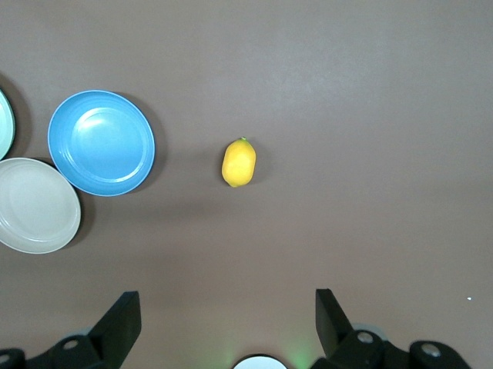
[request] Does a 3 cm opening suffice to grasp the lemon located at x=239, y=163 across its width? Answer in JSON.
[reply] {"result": false}
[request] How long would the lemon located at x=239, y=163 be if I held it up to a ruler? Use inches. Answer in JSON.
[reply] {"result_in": 3.6}
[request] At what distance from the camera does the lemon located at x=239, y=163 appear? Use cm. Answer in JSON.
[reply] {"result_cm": 50.6}
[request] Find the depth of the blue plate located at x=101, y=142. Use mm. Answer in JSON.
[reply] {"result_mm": 563}
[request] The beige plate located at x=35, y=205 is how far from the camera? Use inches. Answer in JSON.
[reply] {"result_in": 23.2}
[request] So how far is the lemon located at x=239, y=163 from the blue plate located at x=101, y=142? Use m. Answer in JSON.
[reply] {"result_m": 0.275}
